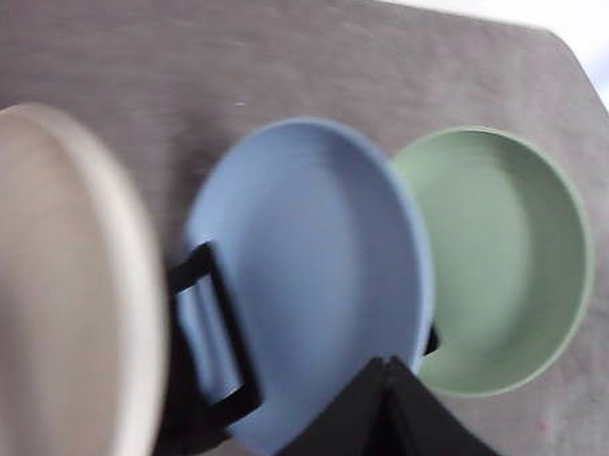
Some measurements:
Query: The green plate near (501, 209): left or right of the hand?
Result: Right
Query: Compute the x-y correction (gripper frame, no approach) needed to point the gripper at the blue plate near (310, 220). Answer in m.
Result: 0.047m left / 0.042m down
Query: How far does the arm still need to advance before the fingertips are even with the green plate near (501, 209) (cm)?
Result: 32.8cm
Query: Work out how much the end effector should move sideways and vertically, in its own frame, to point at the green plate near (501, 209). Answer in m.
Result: 0.085m right / 0.055m down
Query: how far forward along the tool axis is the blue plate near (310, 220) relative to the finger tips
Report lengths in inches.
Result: 10.1in
